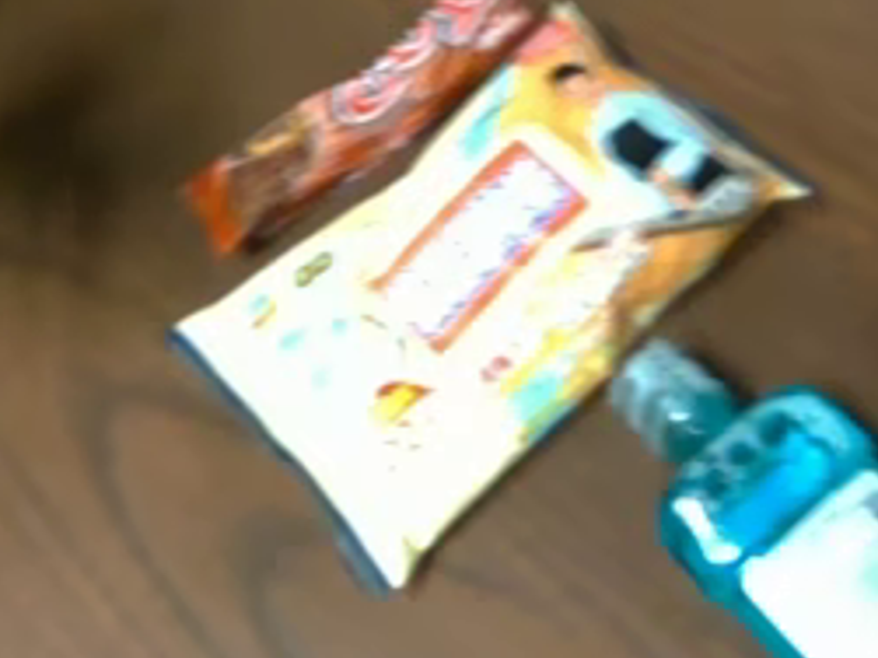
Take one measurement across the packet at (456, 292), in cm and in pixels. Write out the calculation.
Physical size ≈ 19.6 cm
Endpoints: (292, 453), (662, 91)
Apparent size = sqrt((662 - 292)^2 + (453 - 91)^2) = 518 px
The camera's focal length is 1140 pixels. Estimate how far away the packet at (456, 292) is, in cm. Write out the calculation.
Depth = focal length * physical size / apparent size = 1140 * 19.6 / 518 = 43.1 cm
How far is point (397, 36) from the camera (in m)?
0.544
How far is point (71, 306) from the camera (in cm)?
48.2
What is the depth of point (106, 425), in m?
0.449
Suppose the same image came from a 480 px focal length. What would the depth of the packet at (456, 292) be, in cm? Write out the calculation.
Depth = focal length * physical size / apparent size = 480 * 19.6 / 518 = 18.2 cm
